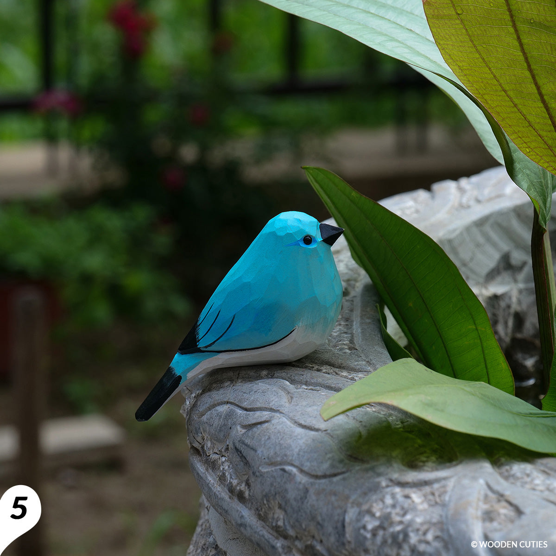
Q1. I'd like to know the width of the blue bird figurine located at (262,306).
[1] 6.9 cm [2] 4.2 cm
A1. 2

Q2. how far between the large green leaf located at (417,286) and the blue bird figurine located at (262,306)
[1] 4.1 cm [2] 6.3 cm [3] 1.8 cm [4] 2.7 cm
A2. 2

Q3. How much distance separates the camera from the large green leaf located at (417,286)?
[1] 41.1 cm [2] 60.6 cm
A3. 1

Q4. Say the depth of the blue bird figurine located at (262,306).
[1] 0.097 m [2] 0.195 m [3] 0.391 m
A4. 3

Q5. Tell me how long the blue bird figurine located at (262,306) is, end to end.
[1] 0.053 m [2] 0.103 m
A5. 2

